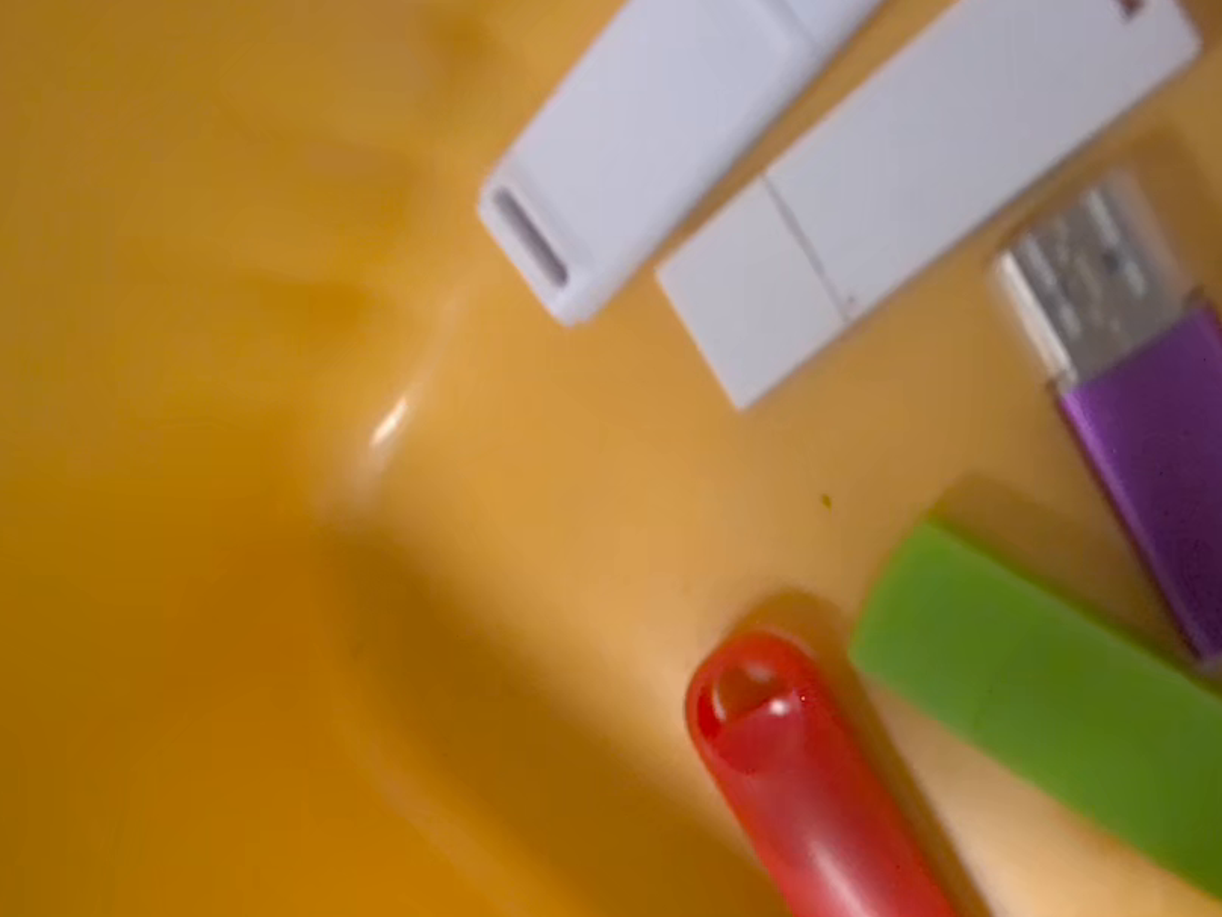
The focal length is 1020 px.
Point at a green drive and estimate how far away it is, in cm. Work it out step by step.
Position in the image: (1118, 725)
Endpoints: (1066, 806), (1160, 654)
Size in pixels = sqrt((1160 - 1066)**2 + (806 - 654)**2) = 179 px
Actual size ~ 1.9 cm
Distance from the camera = focal length * actual size / size in pixels = 1020 * 1.9 / 179 = 10.8 cm
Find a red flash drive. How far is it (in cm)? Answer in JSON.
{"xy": [847, 867], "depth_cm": 12.5}
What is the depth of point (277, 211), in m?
0.106
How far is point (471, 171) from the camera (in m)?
0.119
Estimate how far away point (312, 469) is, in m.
0.132
